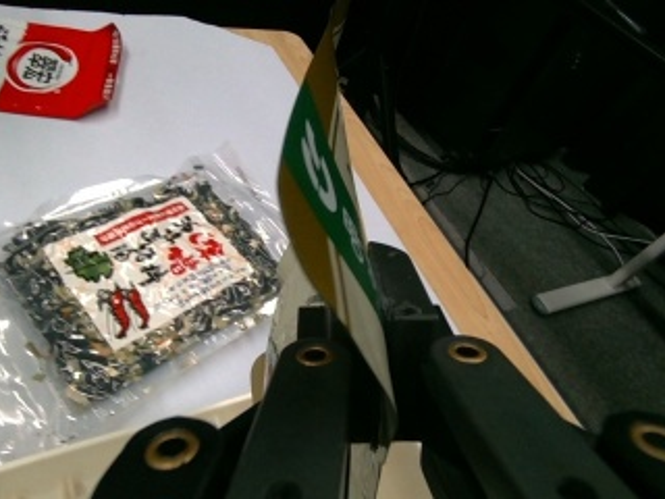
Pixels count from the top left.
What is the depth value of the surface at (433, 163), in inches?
69.8 inches.
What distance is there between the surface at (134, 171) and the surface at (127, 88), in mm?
131 millimeters.
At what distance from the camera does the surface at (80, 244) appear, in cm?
33.0 centimeters.
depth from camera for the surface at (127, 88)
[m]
0.484 meters.
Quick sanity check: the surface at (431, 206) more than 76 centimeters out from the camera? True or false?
True.
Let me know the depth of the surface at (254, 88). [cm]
55.5 centimeters.
